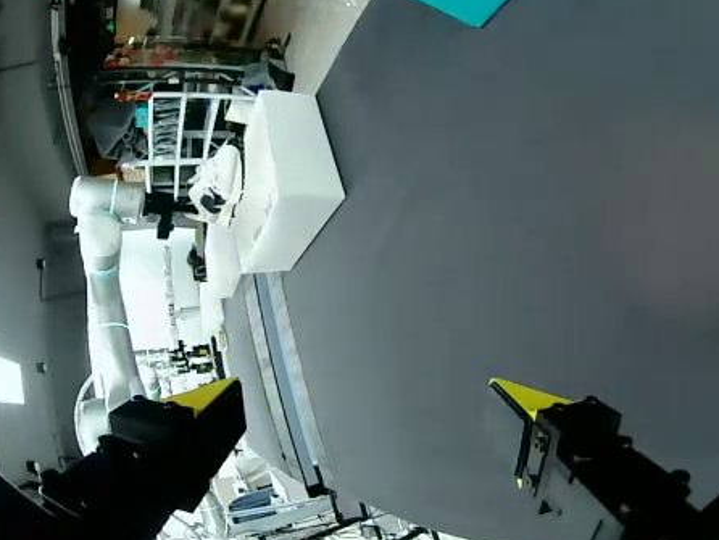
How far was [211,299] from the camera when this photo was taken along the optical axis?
8.095ft

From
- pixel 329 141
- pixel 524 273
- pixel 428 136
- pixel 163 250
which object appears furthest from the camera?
pixel 163 250

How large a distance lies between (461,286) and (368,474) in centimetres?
54.0

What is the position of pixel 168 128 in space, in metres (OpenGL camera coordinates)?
(-2.147, 1.567, -3.111)

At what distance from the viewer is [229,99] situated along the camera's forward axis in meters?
3.02

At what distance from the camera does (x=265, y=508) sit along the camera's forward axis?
167.8 centimetres

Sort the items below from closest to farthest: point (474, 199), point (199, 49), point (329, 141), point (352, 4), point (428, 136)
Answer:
point (474, 199)
point (428, 136)
point (329, 141)
point (352, 4)
point (199, 49)

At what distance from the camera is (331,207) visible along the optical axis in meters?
0.68

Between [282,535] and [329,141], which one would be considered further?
[282,535]

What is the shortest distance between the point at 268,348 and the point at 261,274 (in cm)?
30.3

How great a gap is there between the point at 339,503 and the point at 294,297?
149.1 cm

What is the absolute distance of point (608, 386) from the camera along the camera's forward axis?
9.99 inches

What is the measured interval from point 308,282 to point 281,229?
19.6cm

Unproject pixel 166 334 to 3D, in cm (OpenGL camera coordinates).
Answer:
(-263.7, -89.5, -404.9)

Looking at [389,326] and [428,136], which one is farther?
[389,326]

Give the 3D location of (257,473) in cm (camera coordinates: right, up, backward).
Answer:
(-137.7, -272.3, -380.2)

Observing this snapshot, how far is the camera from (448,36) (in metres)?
0.38

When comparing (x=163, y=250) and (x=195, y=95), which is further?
(x=163, y=250)

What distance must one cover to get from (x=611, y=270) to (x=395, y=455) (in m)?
0.51

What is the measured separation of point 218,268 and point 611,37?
1.67 m

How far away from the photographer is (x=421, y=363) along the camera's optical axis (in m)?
0.50

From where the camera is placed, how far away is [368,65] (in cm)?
55.1

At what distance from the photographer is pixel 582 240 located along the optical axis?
276mm
